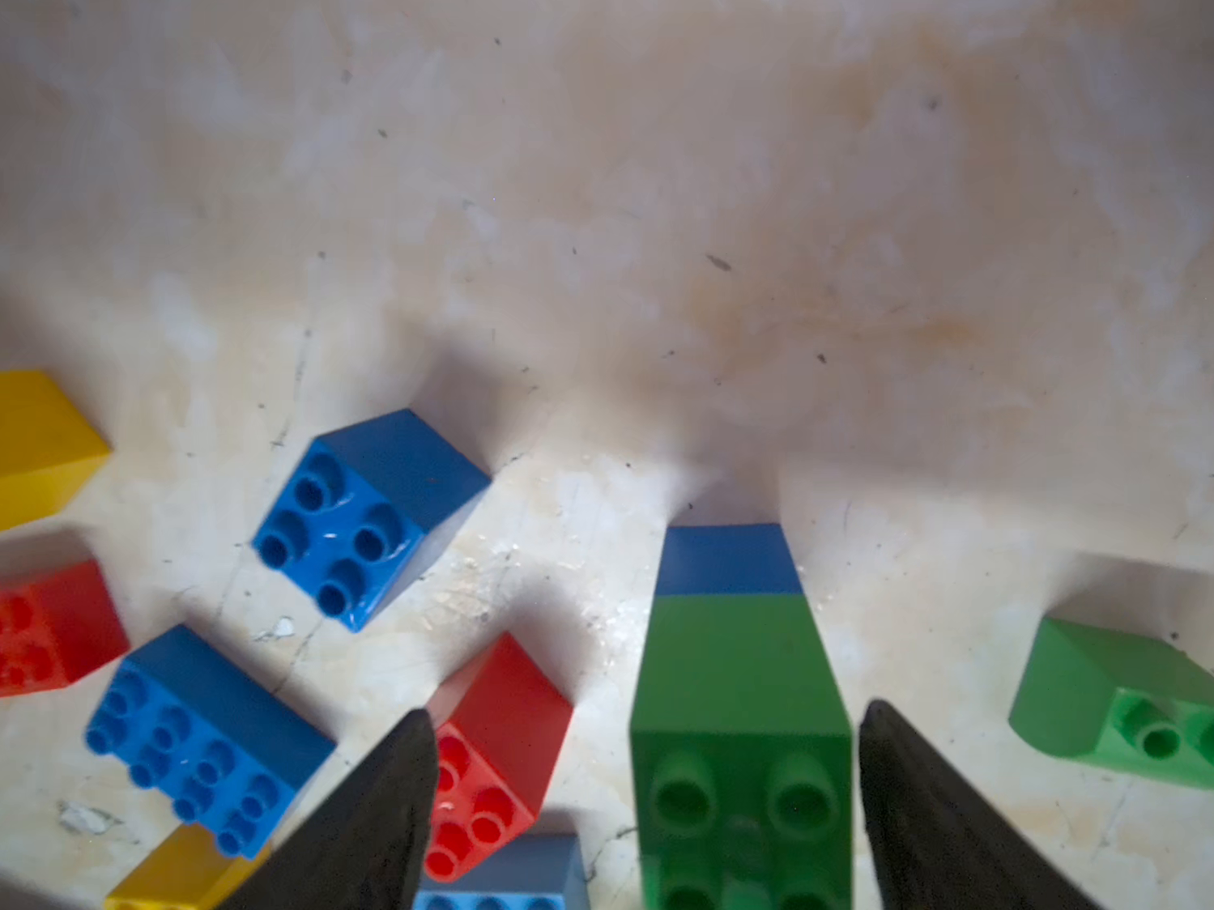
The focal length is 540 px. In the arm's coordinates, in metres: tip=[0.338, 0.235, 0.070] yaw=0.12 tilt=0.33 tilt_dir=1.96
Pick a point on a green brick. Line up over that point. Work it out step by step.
Green brick: at (738, 690)
Spot straight below the gripper: (640, 747)
Gap right in the image ≈ 0.015 m
Gap up in the image ≈ 0.017 m
Image right, in the arm's axes = (cos(yaw), sin(yaw)) = (cos(0.12), sin(0.12)) = (0.993, 0.120)
Image up, in the arm's axes = (-sin(yaw), cos(yaw)) = (-0.120, 0.993)
Move = gap right × image right + gap up × image up = 0.015 × (0.993, 0.120) + 0.017 × (-0.120, 0.993) = (0.013, 0.019) m
New position = tip + move = (0.338, 0.235) + (0.013, 0.019) = (0.351, 0.254) m
Length of the move = √(0.013² + 0.019²) = 0.023 m
Lined up before the move (within 0.02 m)? 0.023 ≥ 0.02, so no
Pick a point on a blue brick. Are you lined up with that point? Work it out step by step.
Blue brick: at (725, 562)
Spot straight below the gripper: (640, 747)
Gap right in the image ≈ 0.016 m
Gap up in the image ≈ 0.019 m
Image right, in the arm's axes = (cos(yaw), sin(yaw)) = (cos(0.12), sin(0.12)) = (0.993, 0.120)
Image up, in the arm's axes = (-sin(yaw), cos(yaw)) = (-0.120, 0.993)
Move = gap right × image right + gap up × image up = 0.016 × (0.993, 0.120) + 0.019 × (-0.120, 0.993) = (0.014, 0.021) m
New position = tip + move = (0.338, 0.235) + (0.014, 0.021) = (0.352, 0.256) m
Length of the move = √(0.014² + 0.021²) = 0.025 m
Lined up (within 0.02 m)? 0.025 ≥ 0.02, so no
